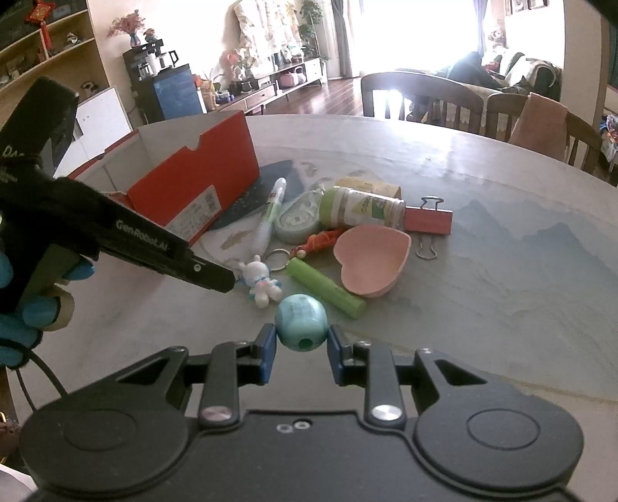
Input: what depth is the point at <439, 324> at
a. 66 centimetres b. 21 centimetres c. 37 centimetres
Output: b.
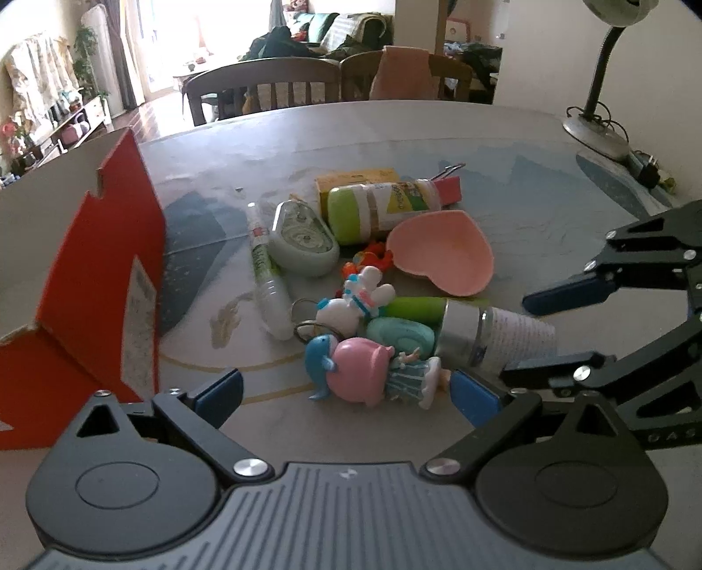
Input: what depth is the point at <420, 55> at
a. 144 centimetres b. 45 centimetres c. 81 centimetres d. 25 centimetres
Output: c.
